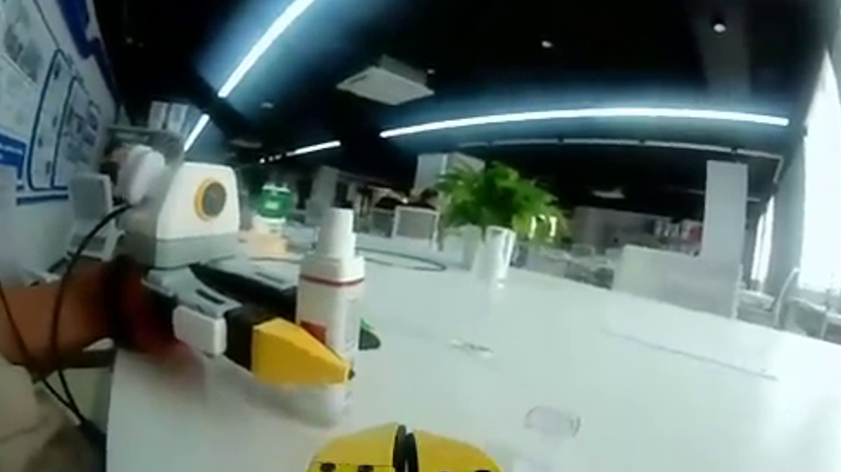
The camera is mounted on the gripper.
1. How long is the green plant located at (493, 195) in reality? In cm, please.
roughly 34.0 cm
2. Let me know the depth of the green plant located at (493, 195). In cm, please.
roughly 92.2 cm
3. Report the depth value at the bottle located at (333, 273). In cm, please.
roughly 17.0 cm
